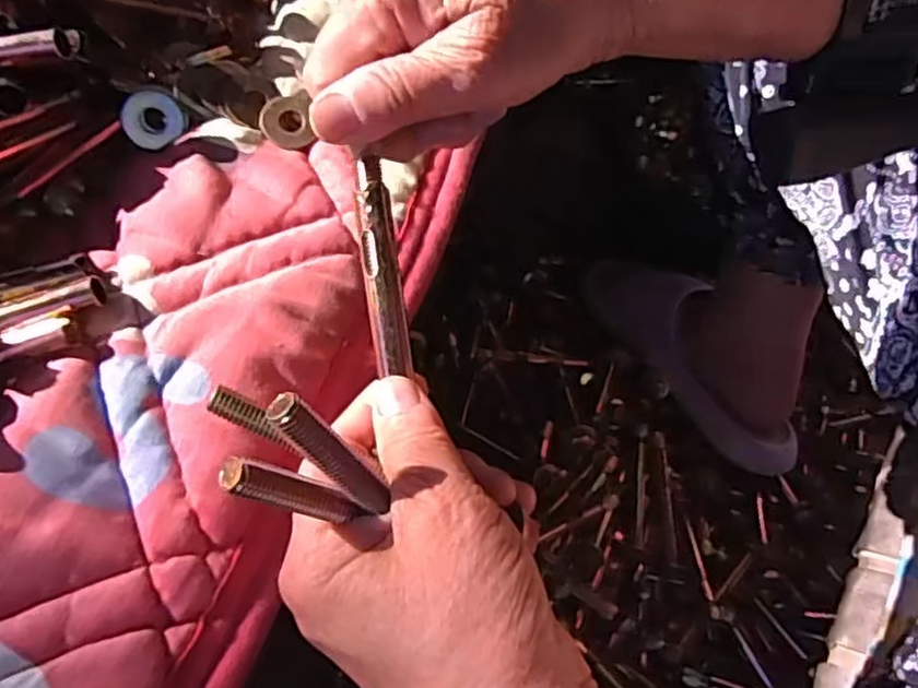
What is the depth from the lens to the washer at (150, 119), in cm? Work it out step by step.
Opposite edges: (134, 92), (170, 144)
Actual size across the view ≈ 2.7 cm
Size in pixels = sqrt((170 - 134)^2 + (144 - 92)^2) = 63 px
Focal length ≈ 700 px
Distance = focal length * actual size / size in pixels = 700 * 2.7 / 63 = 30.0 cm
